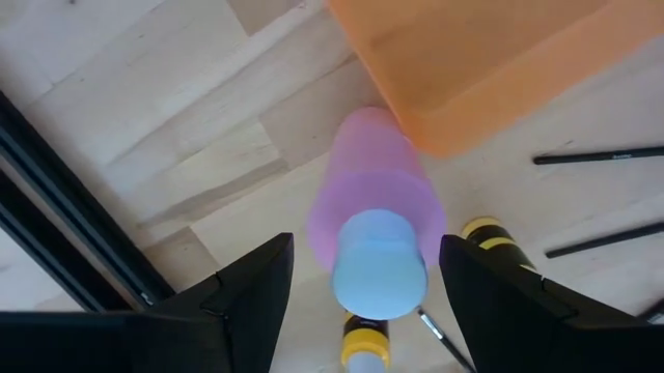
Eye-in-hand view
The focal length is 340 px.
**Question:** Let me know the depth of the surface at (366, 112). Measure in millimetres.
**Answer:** 218 millimetres.

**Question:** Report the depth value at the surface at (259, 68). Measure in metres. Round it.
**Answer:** 0.23 metres.

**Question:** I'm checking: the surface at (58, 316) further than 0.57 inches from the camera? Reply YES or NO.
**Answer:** YES.

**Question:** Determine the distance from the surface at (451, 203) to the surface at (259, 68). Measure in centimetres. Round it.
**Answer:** 17 centimetres.

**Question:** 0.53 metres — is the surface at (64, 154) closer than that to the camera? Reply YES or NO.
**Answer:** YES.

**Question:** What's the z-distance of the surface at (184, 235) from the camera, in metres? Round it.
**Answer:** 0.29 metres.

